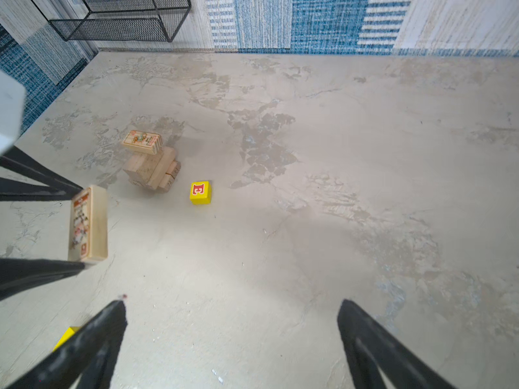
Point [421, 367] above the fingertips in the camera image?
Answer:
No.
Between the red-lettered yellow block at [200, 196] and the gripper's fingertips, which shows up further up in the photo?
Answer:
The red-lettered yellow block at [200, 196] is further up in the photo.
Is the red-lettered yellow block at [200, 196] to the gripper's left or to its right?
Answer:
Left, that's it.
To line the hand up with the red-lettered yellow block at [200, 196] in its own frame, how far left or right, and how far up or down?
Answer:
The gripper should go 1.8 inches left and 2.8 inches down.
